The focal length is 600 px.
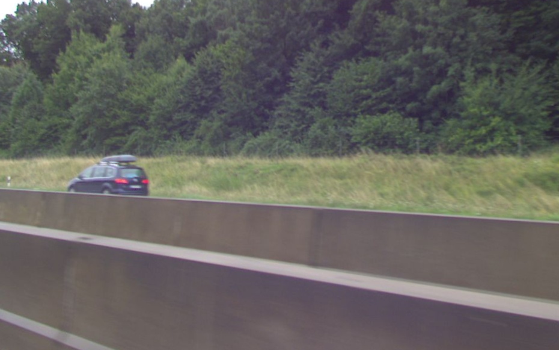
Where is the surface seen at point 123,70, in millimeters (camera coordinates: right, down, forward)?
(-17935, -11674, 68284)

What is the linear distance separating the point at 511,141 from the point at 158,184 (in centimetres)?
2370

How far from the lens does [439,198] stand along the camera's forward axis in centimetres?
2733

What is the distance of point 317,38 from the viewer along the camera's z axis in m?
56.8

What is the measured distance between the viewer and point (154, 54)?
7014 centimetres

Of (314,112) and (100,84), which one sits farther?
(100,84)

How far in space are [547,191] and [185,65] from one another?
159 feet

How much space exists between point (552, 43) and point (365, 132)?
1525 centimetres

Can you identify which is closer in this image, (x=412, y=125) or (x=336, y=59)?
(x=412, y=125)

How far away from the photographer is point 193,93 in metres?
59.3

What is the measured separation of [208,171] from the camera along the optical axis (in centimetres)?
4081

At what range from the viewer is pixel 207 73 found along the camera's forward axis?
194 ft

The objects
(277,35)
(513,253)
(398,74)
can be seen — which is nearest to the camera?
(513,253)

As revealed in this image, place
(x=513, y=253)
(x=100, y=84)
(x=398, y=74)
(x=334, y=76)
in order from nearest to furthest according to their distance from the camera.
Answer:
(x=513, y=253), (x=398, y=74), (x=334, y=76), (x=100, y=84)

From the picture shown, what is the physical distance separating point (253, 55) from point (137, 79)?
1629 cm

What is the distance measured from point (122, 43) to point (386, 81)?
4319 centimetres

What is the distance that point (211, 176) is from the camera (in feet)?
130

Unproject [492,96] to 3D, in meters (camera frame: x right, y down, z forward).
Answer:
(13.95, -4.97, 39.10)

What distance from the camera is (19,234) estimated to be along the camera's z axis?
10.7m

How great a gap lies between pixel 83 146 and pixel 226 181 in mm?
41940

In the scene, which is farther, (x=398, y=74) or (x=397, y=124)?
(x=398, y=74)

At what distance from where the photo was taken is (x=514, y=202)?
2489 centimetres

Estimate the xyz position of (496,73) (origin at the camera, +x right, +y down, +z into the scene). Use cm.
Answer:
(1670, -759, 4588)
